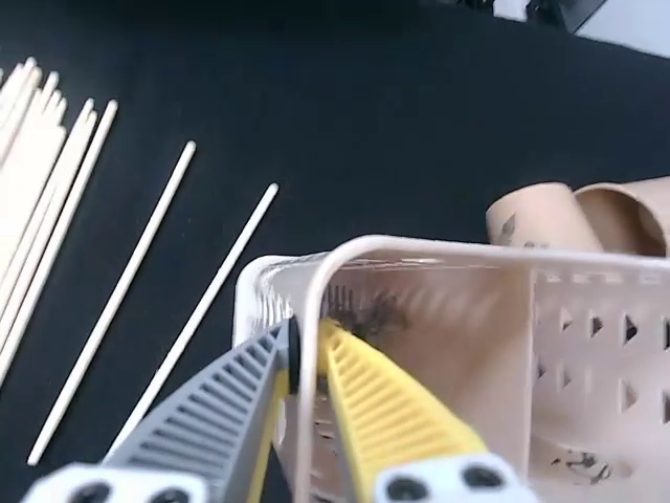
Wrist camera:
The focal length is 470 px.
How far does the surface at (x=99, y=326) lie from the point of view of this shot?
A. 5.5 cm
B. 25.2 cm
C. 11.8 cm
B
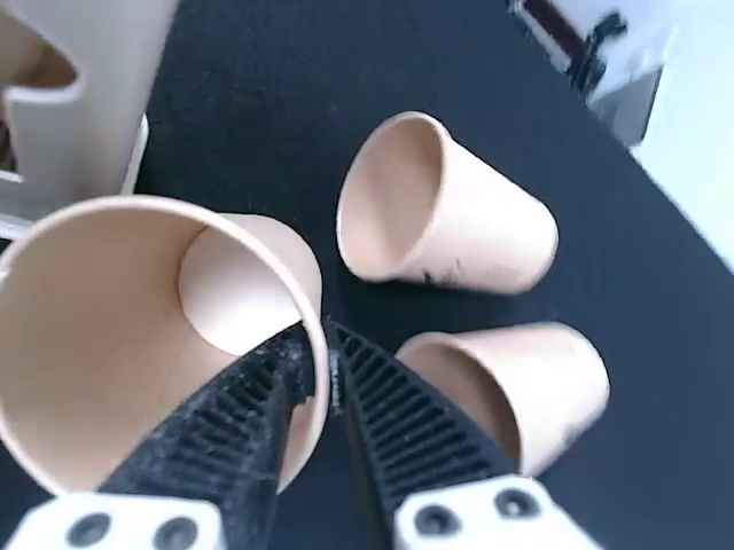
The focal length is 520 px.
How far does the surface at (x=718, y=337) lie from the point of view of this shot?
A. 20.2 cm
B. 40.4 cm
B
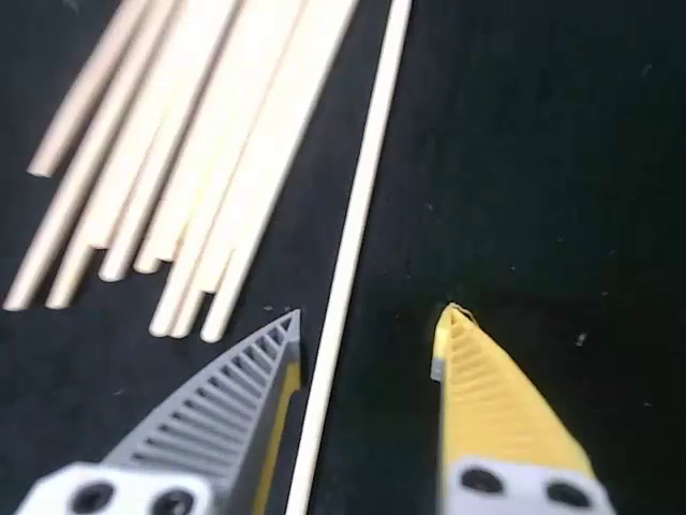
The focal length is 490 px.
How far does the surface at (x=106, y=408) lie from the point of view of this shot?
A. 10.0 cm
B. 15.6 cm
B
